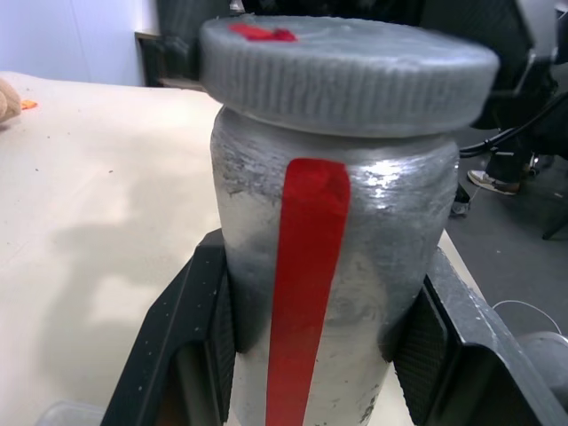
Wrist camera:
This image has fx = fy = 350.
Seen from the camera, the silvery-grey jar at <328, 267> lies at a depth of 58 mm.
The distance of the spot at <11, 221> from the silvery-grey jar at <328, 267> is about 385 mm.
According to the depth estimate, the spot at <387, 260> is 58 mm from the camera.
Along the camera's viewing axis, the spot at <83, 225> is 329 mm out.
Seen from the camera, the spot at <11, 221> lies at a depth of 333 mm.
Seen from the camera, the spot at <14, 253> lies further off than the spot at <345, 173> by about 243 mm.
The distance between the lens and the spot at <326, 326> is 64 mm.
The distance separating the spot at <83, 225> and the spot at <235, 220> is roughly 324 mm.
